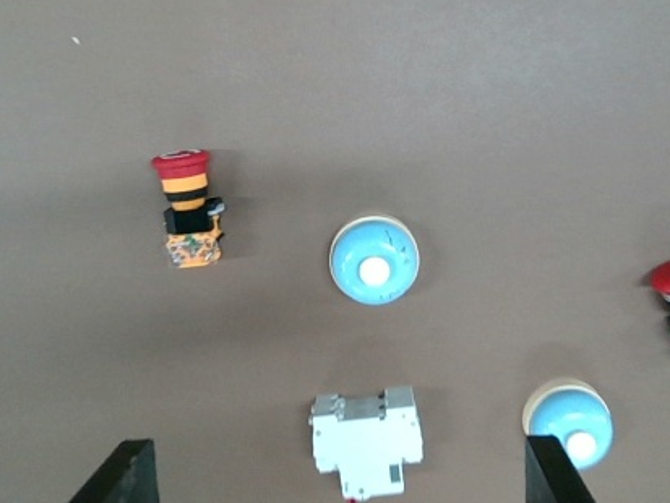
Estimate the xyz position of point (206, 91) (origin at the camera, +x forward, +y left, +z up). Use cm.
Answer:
(43.6, 8.8, 11.1)

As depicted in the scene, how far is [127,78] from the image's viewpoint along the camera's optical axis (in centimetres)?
43.7

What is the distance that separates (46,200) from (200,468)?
23.2 cm

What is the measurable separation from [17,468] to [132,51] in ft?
1.086

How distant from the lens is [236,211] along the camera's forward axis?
45.4cm

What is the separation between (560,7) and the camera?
16.07 inches

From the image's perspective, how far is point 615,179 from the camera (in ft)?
1.420

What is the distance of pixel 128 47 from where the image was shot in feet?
1.418

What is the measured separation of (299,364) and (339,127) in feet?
0.585

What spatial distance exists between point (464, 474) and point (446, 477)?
0.046 ft

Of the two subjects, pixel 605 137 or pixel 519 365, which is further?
pixel 519 365

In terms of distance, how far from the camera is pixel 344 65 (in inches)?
16.79

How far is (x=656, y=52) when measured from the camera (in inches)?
16.16

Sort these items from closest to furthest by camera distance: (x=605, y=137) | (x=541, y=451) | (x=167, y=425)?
(x=541, y=451) < (x=605, y=137) < (x=167, y=425)

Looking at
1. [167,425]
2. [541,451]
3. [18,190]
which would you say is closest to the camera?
[541,451]

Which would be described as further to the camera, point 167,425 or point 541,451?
point 167,425

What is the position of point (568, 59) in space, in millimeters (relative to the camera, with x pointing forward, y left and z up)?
(416, -161, 133)

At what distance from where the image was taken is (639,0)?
403 millimetres

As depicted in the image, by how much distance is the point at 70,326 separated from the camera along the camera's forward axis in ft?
1.577

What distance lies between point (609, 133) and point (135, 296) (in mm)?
361

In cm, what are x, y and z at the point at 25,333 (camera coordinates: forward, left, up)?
(48.3, 22.8, -6.0)

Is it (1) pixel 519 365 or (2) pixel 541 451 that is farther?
(1) pixel 519 365

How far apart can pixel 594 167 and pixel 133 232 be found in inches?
13.11
